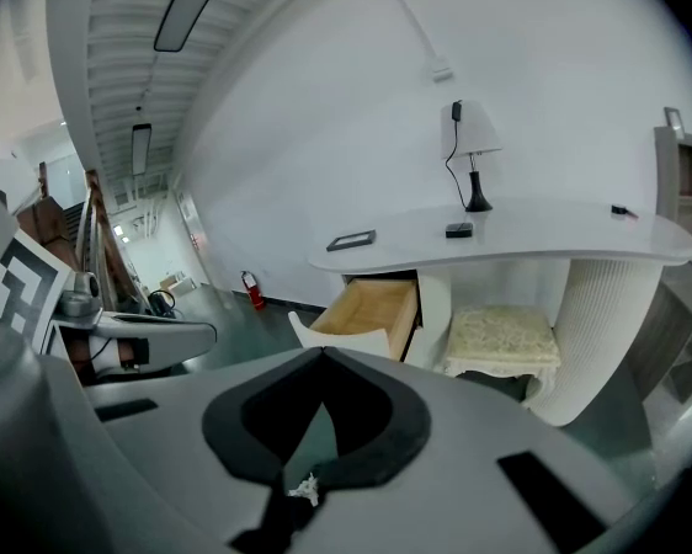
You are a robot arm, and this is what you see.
In camera coordinates, the surface at (421, 292) has a depth of 51.8 cm.
The surface at (278, 115) lies at roughly 89.5 cm from the camera.
The camera depth at the surface at (221, 117) is 111.1 cm.
Straight-line distance, the surface at (278, 115) to the surface at (421, 292): 131.9 cm.
The depth gap between the surface at (468, 328) and the farther surface at (302, 170) is 46.2 cm.
Seen from the camera, the surface at (393, 192) lies at a depth of 85.7 cm.
